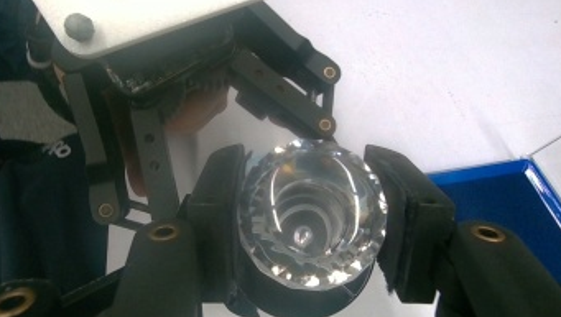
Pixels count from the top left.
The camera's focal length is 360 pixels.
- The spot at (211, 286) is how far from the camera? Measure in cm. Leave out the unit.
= 7.8
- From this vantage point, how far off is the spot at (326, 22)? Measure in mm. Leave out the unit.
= 333
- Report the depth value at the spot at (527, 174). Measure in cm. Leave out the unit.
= 23.2
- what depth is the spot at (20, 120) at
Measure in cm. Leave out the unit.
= 106.1
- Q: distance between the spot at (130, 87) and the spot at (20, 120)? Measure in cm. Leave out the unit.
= 119.5
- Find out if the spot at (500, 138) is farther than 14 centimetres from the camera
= yes
